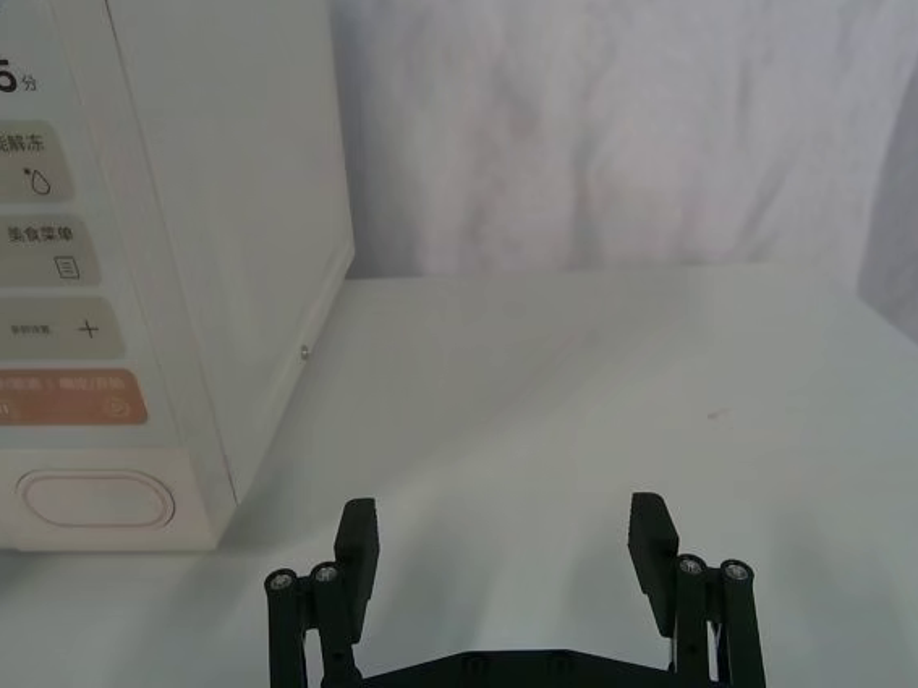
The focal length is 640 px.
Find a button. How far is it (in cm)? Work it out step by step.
Location: (97, 499)
Opposite edges: (23, 499), (170, 499)
Apparent size = 170 - 23 = 147 px
Real size ≈ 5.5 cm
Depth = focal length × real size / apparent size = 640 × 5.5 / 147 = 23.9 cm
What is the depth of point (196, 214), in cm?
22.8
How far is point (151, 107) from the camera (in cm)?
19.7
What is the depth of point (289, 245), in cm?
33.9
